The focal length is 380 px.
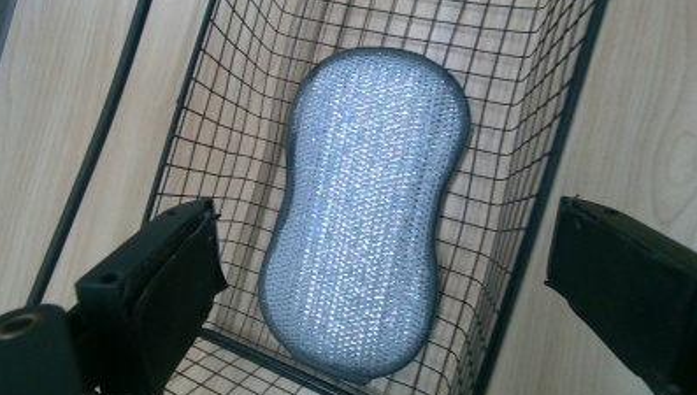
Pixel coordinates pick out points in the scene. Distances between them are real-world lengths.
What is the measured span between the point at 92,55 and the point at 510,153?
0.966ft

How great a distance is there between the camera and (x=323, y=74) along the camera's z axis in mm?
207

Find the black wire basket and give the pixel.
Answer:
[534, 213]

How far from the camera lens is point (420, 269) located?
188mm

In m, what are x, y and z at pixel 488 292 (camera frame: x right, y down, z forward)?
(0.068, 0.046, 0.185)

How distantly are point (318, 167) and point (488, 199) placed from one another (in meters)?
0.09

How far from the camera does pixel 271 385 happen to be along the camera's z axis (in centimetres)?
22.9

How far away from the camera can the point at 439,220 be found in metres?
0.20

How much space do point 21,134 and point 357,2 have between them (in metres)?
0.27

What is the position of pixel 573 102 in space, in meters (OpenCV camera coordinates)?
(0.069, -0.029, 0.117)

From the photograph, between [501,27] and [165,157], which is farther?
[501,27]

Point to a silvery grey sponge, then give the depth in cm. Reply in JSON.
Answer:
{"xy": [366, 213], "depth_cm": 19.4}

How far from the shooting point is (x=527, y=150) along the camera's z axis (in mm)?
196

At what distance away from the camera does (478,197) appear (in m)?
0.20

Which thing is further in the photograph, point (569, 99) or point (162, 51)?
point (162, 51)

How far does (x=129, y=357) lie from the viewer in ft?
0.20

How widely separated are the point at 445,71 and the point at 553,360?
0.16 metres

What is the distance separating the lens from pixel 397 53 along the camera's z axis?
0.656ft
